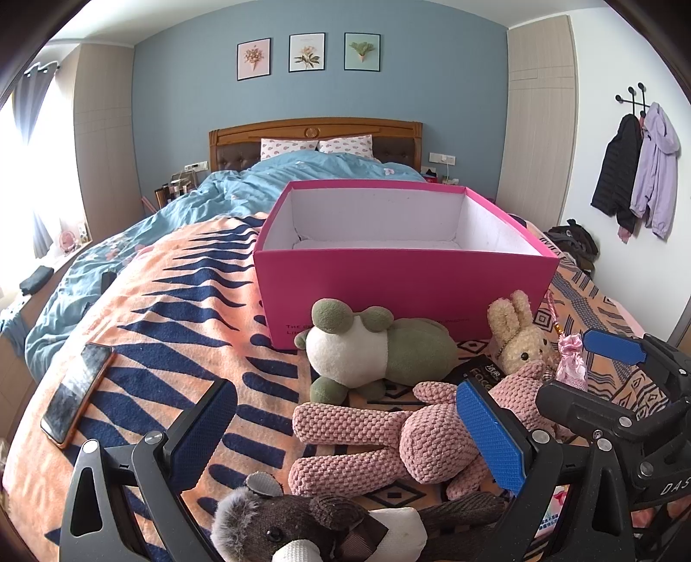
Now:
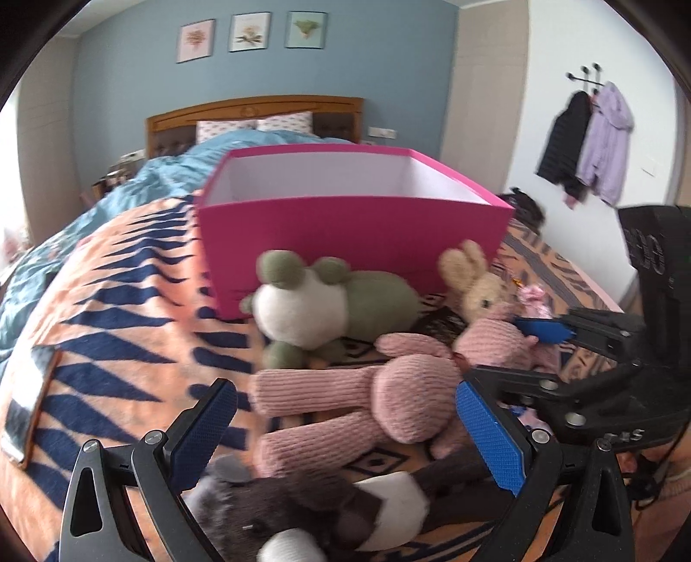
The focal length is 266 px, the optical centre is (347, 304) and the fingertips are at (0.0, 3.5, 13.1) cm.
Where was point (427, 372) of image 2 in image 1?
[448, 424]
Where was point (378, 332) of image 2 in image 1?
[415, 379]
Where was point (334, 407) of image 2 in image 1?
[363, 443]
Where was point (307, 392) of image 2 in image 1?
[341, 427]
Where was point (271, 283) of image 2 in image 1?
[320, 328]
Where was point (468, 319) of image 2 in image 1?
[506, 369]
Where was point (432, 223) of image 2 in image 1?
[478, 277]
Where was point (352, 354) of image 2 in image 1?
[391, 394]
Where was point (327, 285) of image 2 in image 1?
[371, 333]
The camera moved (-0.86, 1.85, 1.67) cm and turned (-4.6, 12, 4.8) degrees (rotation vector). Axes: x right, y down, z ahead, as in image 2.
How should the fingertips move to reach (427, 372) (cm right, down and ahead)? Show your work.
Same point in image 1: (448, 424)
Lens distortion: too large to triangulate
Depth by eye ≈ 14.5 cm
Right of the camera ≈ 4.6 cm
Down from the camera ≈ 3.9 cm
From the fingertips = (right, down, depth) − fingertips = (4.6, 3.9, 14.5) − (0.0, 3.5, 13.1) = (4.6, 0.4, 1.4) cm
Between the fingers? maybe
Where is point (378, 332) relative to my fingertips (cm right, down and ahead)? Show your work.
Same point in image 1: (415, 379)
Lens distortion: too large to triangulate
Depth by eye ≈ 18.9 cm
Right of the camera = (x − centre x) × depth ÷ focal length = (378 − 347) × 18.9 ÷ 266 = 2.2 cm
Down from the camera = (y − centre y) × depth ÷ focal length = (332 − 304) × 18.9 ÷ 266 = 2.0 cm
From the fingertips = (right, down, depth) − fingertips = (2.2, 2.0, 18.9) − (0.0, 3.5, 13.1) = (2.2, -1.5, 5.8) cm
Between the fingers? no
